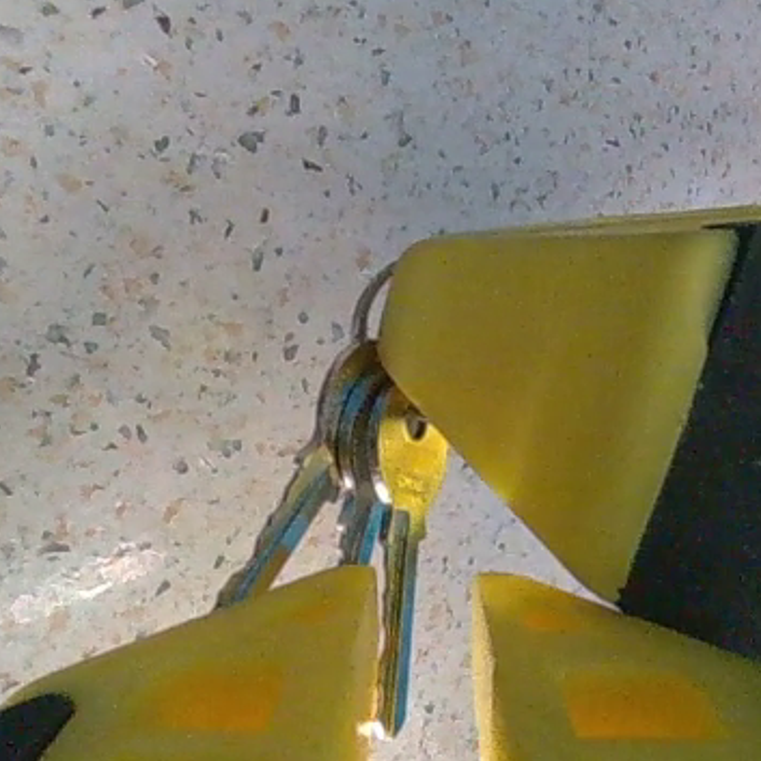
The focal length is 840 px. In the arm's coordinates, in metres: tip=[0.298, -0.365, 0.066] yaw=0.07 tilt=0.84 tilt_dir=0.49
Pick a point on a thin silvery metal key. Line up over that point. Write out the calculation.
Thin silvery metal key: at (399, 578)
Where the gripper would land: (184, 488)
Error right in the picture ≈ 0.004 m
Error up in the picture ≈ 0.000 m
Picture right, in the arm's axes = (cos(yaw), sin(yaw)) = (cos(0.07), sin(0.07)) = (0.998, 0.070)
Picture up, in the arm's axes = (-sin(yaw), cos(yaw)) = (-0.070, 0.998)
Move = error right · picture right + error up · picture up = 0.004 · (0.998, 0.070) + 0.000 · (-0.070, 0.998) = (0.004, 0.000) m
New position = tip + move = (0.298, -0.365) + (0.004, 0.000) = (0.302, -0.365) m
Distance to move = √(0.004² + 0.000²) = 0.004 m
Lined up to begin with (within 0.02 m)? 0.004 < 0.02, so yes
